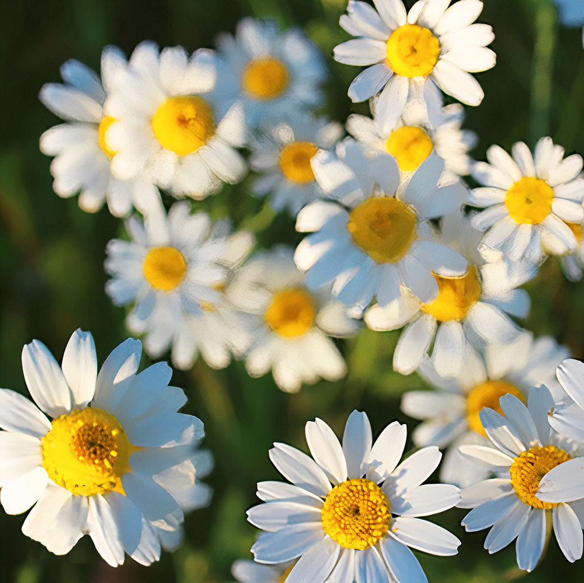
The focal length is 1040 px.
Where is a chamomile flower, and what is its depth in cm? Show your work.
Position in the image: (376, 227)
Endpoints: (320, 152), (429, 301)
Span in pixels = √((429 - 320)² + (301 - 152)²) = 185 px
Real span ≈ 2.1 cm
Distance = focal length · real span / span in pixels = 1040 · 2.1 / 185 = 11.8 cm
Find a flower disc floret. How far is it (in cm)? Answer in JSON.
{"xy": [356, 513], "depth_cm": 11.9}
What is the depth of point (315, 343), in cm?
14.4
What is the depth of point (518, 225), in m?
0.130
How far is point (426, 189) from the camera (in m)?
0.120
